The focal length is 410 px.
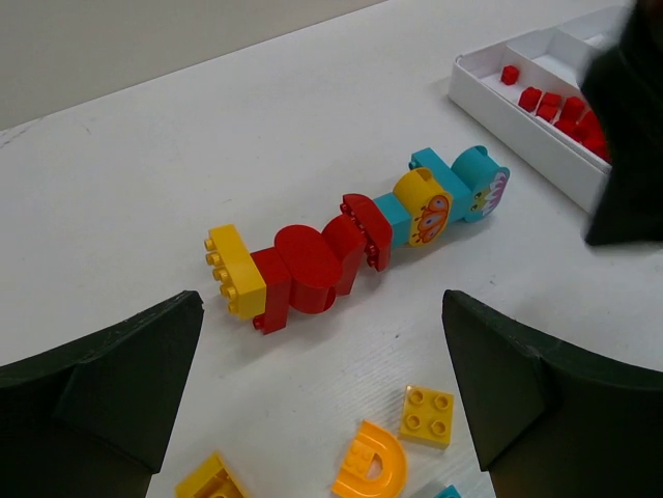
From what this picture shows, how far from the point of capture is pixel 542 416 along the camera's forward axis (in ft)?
0.26

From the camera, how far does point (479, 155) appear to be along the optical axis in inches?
13.03

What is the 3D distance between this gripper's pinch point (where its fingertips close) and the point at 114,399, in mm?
74

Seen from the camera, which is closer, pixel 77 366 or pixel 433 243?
pixel 77 366

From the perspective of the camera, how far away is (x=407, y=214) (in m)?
0.32

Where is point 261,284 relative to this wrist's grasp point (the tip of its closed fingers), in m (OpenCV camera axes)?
(-0.042, 0.003, 0.118)

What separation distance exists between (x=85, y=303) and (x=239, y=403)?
0.17 meters

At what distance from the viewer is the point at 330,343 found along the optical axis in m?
0.31

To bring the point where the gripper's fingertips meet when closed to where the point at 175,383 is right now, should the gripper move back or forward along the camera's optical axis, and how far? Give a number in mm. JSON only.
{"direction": "back", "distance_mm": 21}

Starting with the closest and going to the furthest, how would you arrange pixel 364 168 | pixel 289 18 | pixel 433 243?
1. pixel 433 243
2. pixel 364 168
3. pixel 289 18

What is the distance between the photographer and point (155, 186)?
42.5cm

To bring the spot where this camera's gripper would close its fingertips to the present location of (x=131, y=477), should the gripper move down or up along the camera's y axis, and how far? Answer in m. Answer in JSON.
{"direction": "down", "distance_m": 0.040}

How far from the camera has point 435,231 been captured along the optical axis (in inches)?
13.77

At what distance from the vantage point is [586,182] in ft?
1.16

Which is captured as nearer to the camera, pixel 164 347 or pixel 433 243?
pixel 164 347

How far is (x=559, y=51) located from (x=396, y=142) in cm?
25.7

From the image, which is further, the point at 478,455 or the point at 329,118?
the point at 329,118

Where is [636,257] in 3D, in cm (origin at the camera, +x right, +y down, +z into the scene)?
(25.5, 0.2, 33.8)

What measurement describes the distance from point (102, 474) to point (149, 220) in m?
0.34

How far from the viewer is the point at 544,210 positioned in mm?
374

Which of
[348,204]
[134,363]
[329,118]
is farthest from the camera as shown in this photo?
[329,118]

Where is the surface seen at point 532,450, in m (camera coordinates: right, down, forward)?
(0.041, 0.040, 0.082)

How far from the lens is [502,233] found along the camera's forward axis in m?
0.36

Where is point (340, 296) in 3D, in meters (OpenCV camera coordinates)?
(0.005, 0.034, 0.335)

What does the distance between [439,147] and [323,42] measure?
268 millimetres

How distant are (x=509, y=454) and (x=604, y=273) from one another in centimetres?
30.1
